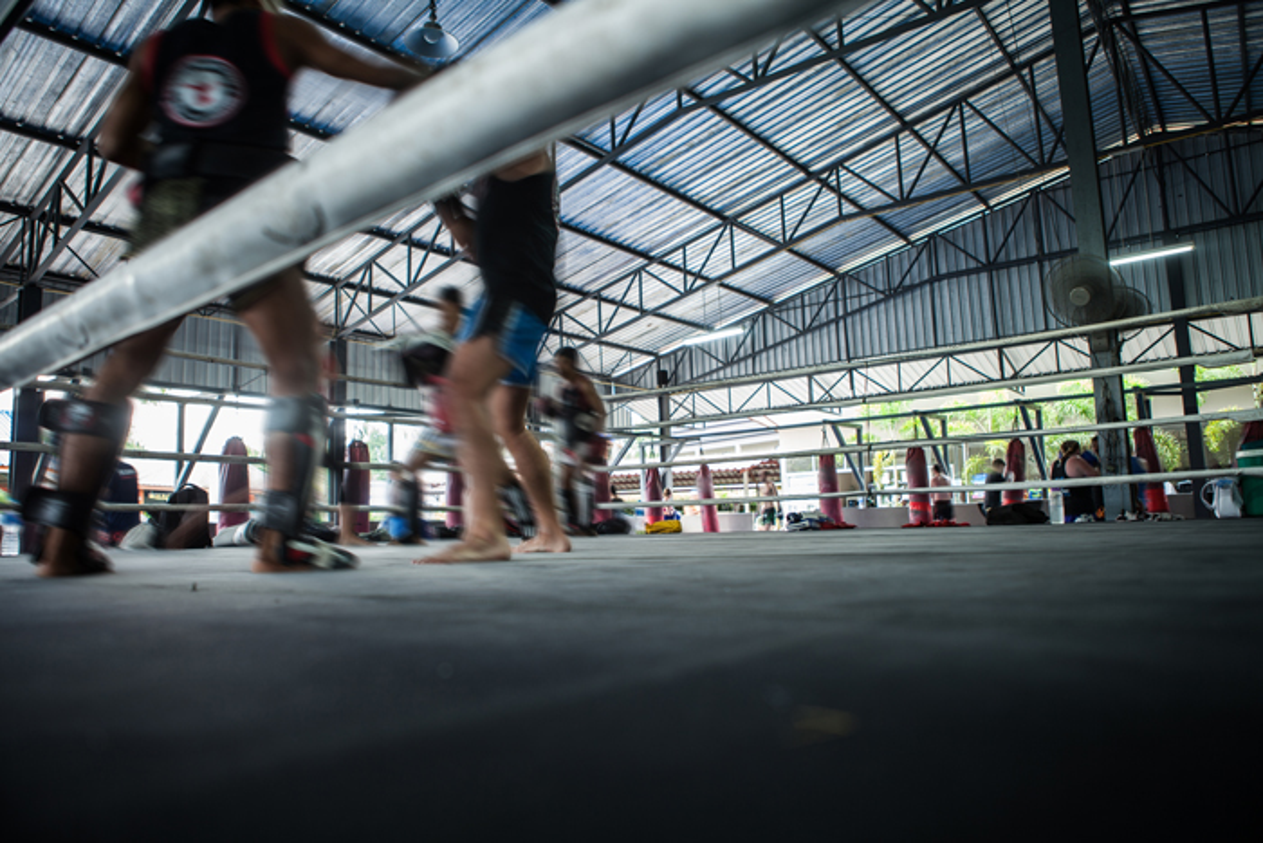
I need the actual distance from the surface at (96,439) to the person in black shirt at (504,352), not the on-screen one. 1.04 m.
Say how far the surface at (497,284) is from the surface at (468,381). 0.31 m.
How far does the person in black shirt at (504,352) lie from the point of view of this shot? 2.58 m.
How much extra distance from the camera does the surface at (497,284) have compared with the surface at (96,439)? 0.45 m.
Need depth of the surface at (100,459) from the camera. 2.15 m.
For this image, determine the depth of the surface at (468,381). 2.51 m.
